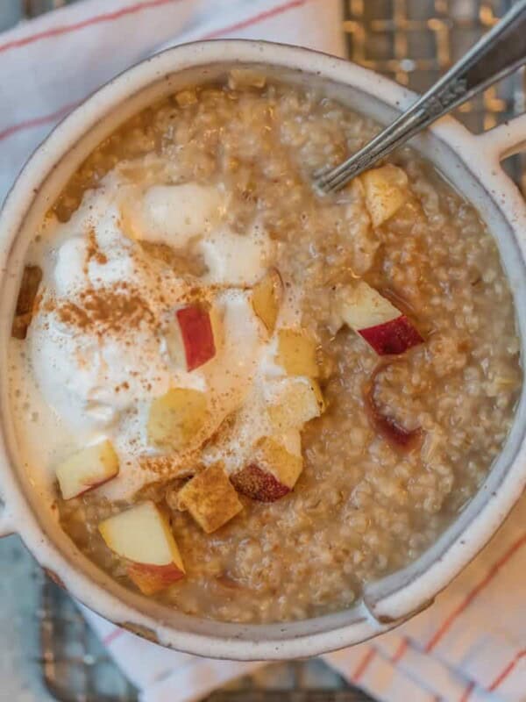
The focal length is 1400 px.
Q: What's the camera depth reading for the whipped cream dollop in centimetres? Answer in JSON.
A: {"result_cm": 32.1}
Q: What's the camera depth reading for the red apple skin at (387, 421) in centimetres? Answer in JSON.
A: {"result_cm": 32.9}
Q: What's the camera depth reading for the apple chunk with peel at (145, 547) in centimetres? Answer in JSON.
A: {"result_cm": 32.4}
